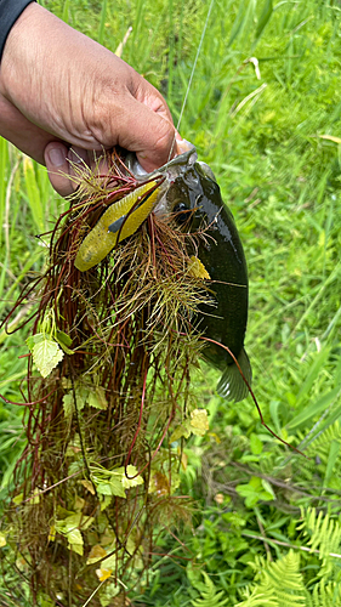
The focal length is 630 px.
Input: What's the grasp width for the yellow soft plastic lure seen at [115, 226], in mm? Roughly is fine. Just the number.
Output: 26
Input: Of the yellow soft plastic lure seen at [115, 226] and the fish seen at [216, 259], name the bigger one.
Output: fish
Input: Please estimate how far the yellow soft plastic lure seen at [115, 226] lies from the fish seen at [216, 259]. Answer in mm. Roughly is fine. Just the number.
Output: 109
